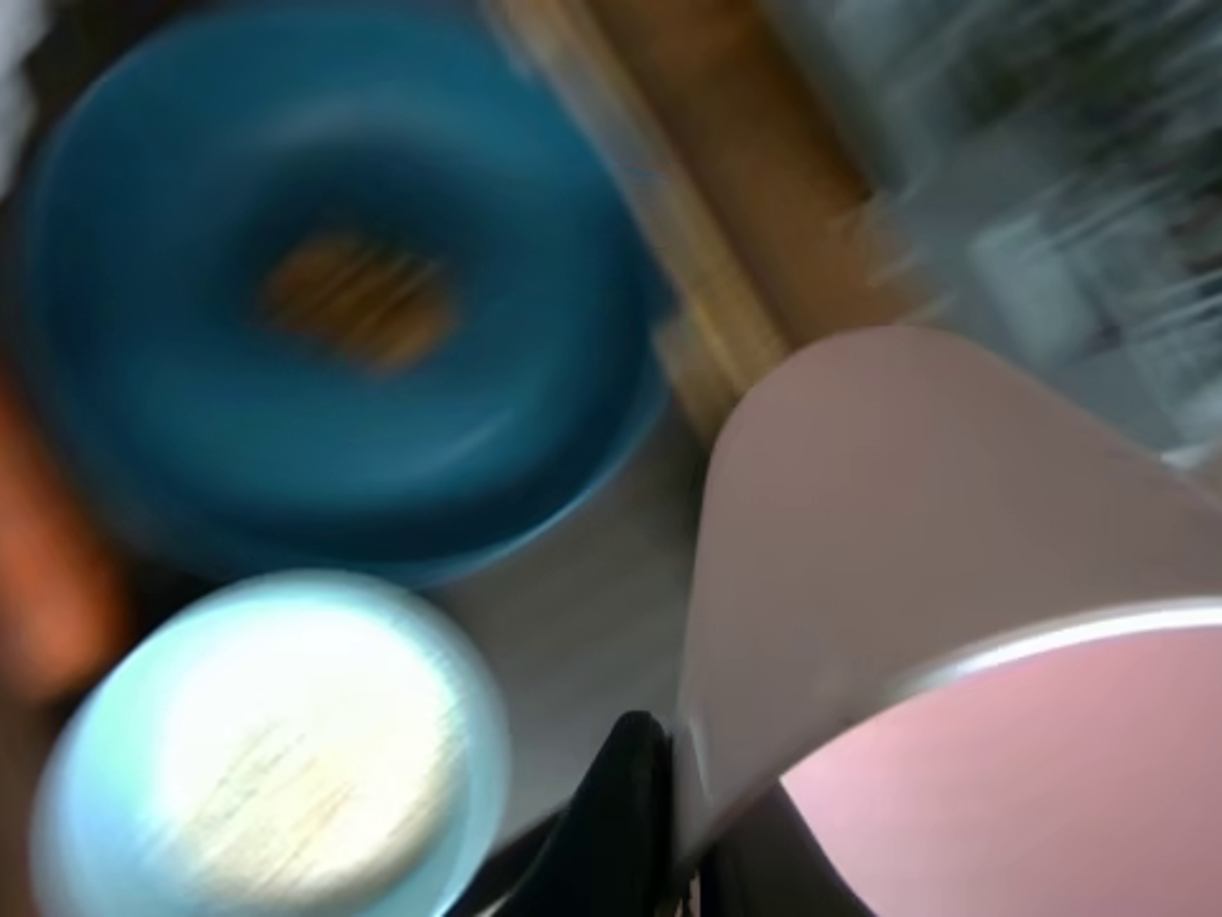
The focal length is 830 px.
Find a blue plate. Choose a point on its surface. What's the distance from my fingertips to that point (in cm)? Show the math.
Where the fingertips would meet: pixel (669, 752), depth ~ 9.5 cm
Blue plate: pixel (296, 123), depth ~ 30.1 cm
Ahead = object depth - fingertip depth = 30.1 - 9.5 = 20.6 cm
Right of the fingertips ~ -13.9 cm
Down from the fingertips ~ -15.7 cm
Distance = sqrt(ahead**2 + right**2 + down**2) = sqrt(20.6**2 + (-13.9)**2 + (-15.7)**2) = 29.4 cm
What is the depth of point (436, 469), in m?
0.312
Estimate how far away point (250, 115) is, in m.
0.292
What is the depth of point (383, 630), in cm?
26.0
